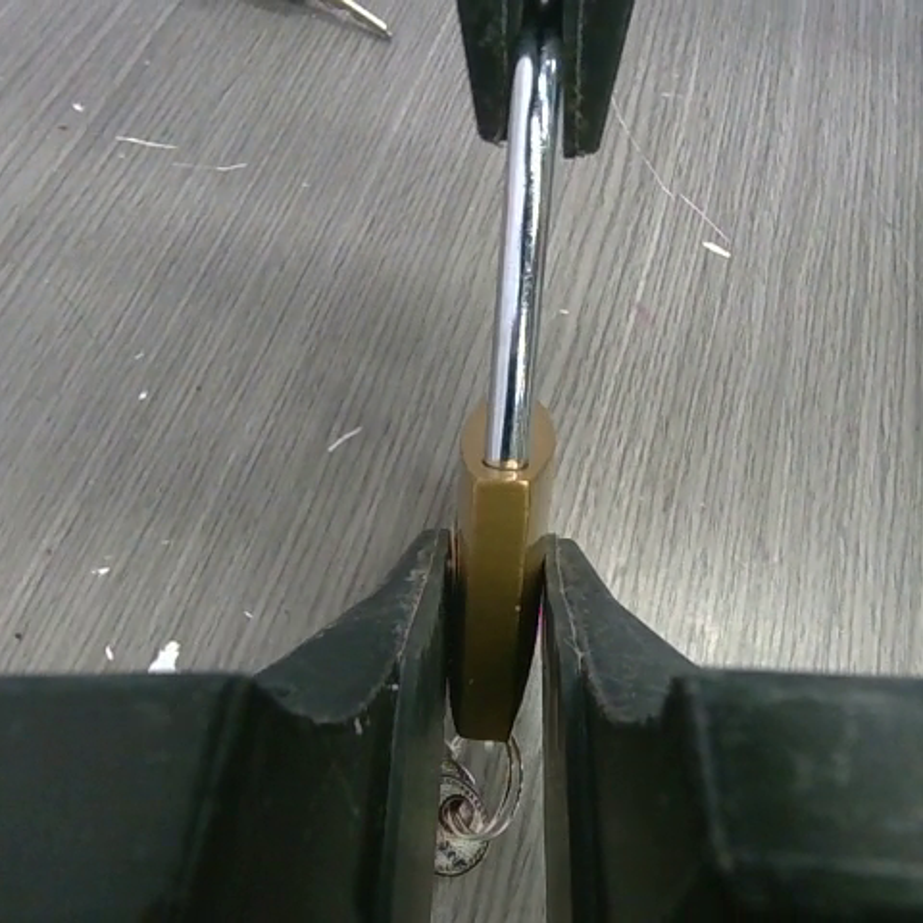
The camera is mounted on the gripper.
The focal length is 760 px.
Tell me the sideways offset of the key located at (497, 625) relative to the end effector. Tell me briefly. Something like 0.002 m right.
How much space is there between your fingertips and the brass padlock located at (500, 558)? Tell me briefly. Looks like 0.038 m.
